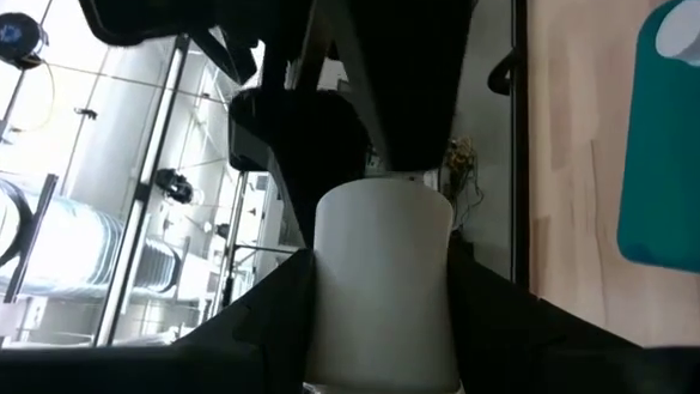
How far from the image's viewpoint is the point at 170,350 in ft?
0.114

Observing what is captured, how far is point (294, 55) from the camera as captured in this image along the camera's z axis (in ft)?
0.482

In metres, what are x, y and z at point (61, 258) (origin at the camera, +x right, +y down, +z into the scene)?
(-1.385, 0.293, 1.805)

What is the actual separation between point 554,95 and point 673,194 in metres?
0.234

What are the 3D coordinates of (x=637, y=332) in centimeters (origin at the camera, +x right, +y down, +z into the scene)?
(24.1, 11.4, 32.8)

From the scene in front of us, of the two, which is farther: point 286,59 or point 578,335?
point 286,59

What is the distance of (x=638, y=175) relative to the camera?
29.7 centimetres

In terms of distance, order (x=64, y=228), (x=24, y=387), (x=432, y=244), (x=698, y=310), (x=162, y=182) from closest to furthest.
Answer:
1. (x=24, y=387)
2. (x=432, y=244)
3. (x=698, y=310)
4. (x=64, y=228)
5. (x=162, y=182)

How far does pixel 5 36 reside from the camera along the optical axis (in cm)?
161.4

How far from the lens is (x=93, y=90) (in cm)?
218.7

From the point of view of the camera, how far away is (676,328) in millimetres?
296

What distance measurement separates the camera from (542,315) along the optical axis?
0.068 metres

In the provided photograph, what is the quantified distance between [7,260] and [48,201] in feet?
0.922

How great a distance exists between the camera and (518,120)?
0.573m

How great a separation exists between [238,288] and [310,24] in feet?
12.098

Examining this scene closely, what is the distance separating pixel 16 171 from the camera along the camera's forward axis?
185.1 cm

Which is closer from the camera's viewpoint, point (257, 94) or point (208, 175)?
point (257, 94)

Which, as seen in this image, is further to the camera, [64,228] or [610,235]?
[64,228]

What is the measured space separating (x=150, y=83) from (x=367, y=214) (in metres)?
2.924

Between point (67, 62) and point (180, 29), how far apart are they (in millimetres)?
2491

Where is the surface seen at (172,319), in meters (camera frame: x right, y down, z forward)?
(-1.487, 1.024, 3.191)

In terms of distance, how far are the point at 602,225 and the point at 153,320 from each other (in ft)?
10.822

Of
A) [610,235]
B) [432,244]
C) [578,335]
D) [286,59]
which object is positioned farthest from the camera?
[610,235]
